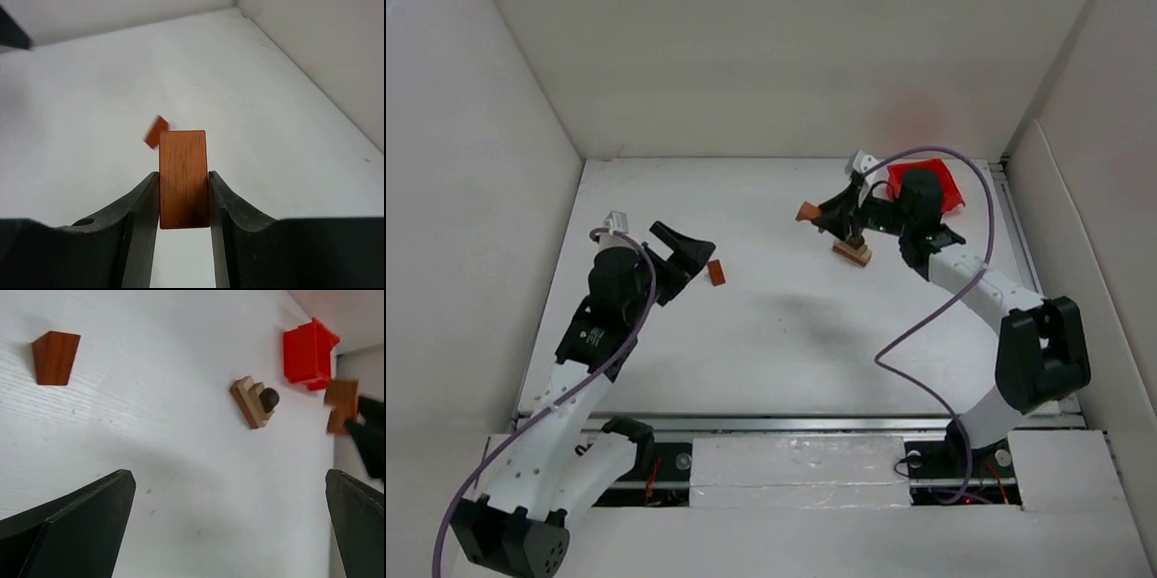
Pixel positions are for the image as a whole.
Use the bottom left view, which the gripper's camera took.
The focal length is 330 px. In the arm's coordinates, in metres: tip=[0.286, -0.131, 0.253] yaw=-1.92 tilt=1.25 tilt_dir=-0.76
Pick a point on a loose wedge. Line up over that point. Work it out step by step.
Loose wedge: at (55, 356)
Spot straight below the gripper: (36, 486)
Gap right in the image ≈ -0.004 m
Gap up in the image ≈ 0.121 m
Image right, in the arm's axes = (cos(yaw), sin(yaw)) = (cos(-1.92), sin(-1.92)) = (-0.342, -0.940)
Image up, in the arm's axes = (-sin(yaw), cos(yaw)) = (0.940, -0.342)
Move = gap right × image right + gap up × image up = -0.004 × (-0.342, -0.940) + 0.121 × (0.940, -0.342) = (0.115, -0.038) m
Goal = tip + move = (0.286, -0.131) + (0.115, -0.038) = (0.401, -0.169) m
Length of the move = √(0.115² + (-0.038)²) = 0.121 m
Lined up before moving (within 0.02 m)? 0.121 ≥ 0.02, so no
